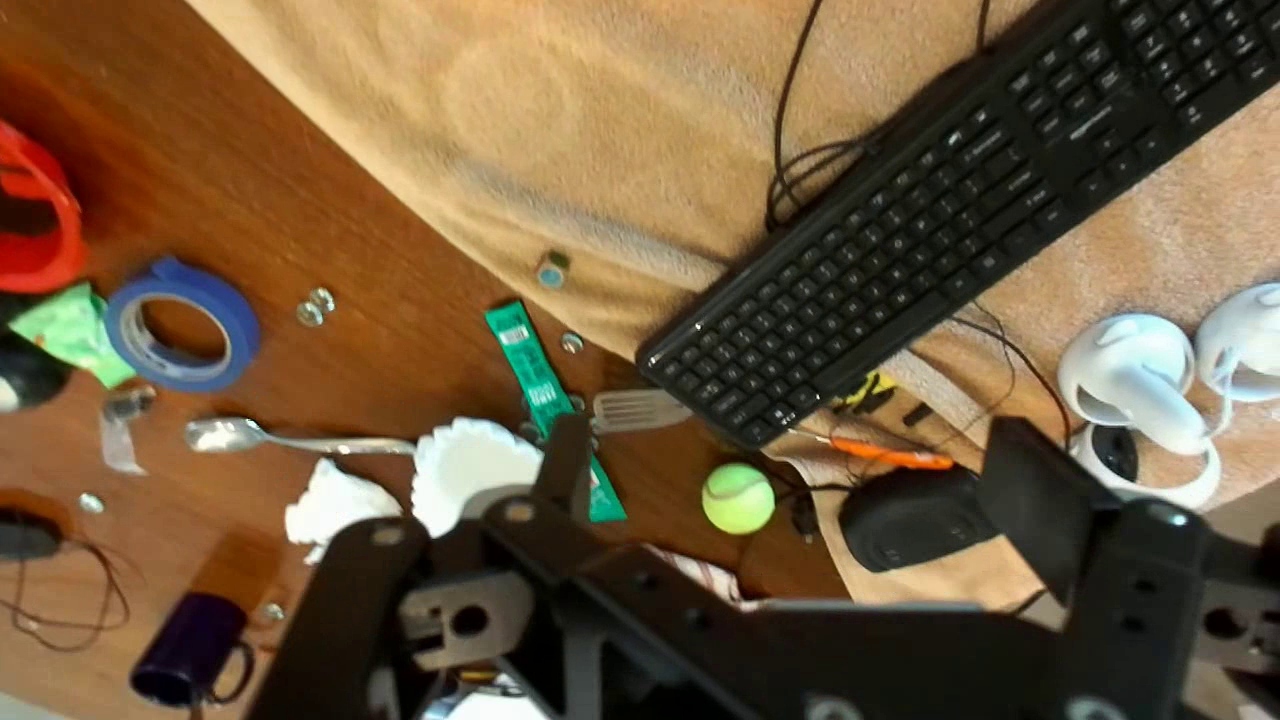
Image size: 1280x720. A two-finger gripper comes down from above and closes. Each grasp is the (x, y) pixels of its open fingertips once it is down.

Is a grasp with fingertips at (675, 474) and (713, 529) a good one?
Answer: No

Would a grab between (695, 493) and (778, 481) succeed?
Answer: Yes

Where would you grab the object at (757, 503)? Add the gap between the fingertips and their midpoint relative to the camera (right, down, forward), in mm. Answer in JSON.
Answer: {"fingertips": [[693, 499], [780, 477]], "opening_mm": 84, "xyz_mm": [83, 115, 671]}

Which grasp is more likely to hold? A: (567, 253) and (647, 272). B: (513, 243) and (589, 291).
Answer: B

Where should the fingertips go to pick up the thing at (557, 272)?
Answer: [[525, 256], [580, 275]]

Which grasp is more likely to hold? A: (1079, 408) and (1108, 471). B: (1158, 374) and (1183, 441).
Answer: B

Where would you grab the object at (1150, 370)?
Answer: [[1134, 443], [1194, 382]]

